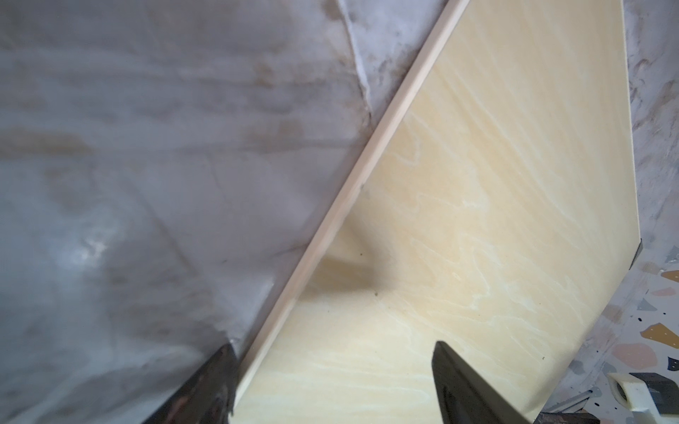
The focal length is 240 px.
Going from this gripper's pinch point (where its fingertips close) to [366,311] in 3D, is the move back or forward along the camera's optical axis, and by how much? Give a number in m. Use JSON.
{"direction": "forward", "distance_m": 0.026}

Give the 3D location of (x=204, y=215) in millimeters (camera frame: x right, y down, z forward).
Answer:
(-42, -1, 76)

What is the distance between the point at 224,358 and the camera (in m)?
0.09

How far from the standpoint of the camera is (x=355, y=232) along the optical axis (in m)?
0.10

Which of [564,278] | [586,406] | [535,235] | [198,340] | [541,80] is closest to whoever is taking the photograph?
[198,340]

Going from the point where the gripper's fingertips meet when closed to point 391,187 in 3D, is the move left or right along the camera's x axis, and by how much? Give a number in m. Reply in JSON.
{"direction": "right", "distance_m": 0.024}

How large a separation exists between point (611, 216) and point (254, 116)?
1.137ft

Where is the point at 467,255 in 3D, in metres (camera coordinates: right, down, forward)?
(0.079, 0.020, 0.142)

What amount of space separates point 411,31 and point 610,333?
0.68 metres

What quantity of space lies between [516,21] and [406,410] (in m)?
0.22

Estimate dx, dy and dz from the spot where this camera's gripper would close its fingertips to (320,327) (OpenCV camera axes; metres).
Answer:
(-0.007, -0.004, 0.016)

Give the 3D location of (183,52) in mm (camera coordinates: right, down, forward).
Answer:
(-40, -41, 62)

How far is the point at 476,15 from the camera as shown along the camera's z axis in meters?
0.10

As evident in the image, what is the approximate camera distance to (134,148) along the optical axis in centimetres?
6.3

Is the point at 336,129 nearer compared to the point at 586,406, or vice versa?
the point at 336,129

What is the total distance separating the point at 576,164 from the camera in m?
0.17

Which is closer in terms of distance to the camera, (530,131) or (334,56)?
(334,56)

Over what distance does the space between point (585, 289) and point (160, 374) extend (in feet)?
1.31

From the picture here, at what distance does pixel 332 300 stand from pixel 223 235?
2.16 inches

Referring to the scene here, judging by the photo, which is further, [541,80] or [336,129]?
[541,80]

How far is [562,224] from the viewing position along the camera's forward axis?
0.19m

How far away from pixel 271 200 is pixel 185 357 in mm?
62

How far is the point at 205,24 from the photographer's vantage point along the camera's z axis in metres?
0.06

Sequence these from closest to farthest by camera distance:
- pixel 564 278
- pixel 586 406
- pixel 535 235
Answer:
pixel 535 235 < pixel 564 278 < pixel 586 406

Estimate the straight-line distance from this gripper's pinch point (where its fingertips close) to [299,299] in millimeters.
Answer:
25

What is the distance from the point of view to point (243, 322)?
0.09m

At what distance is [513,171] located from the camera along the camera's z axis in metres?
0.14
